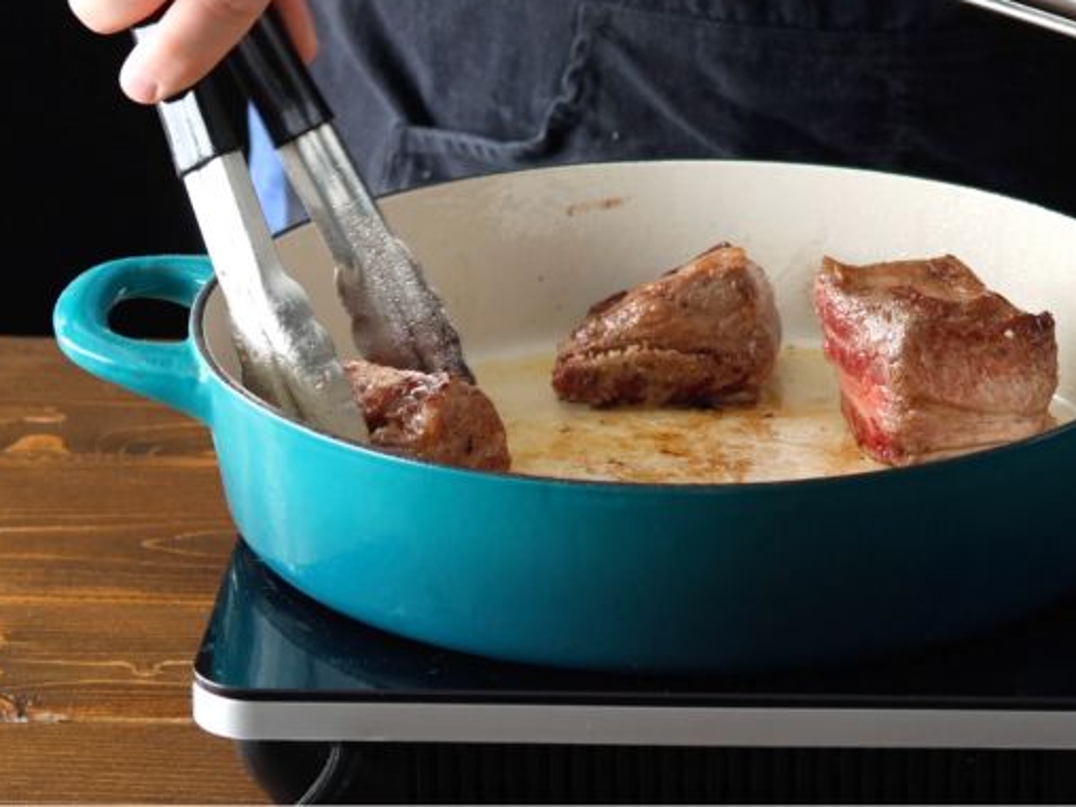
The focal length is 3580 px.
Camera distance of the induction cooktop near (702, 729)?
102.0 cm
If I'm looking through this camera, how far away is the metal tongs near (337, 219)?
118.4 cm
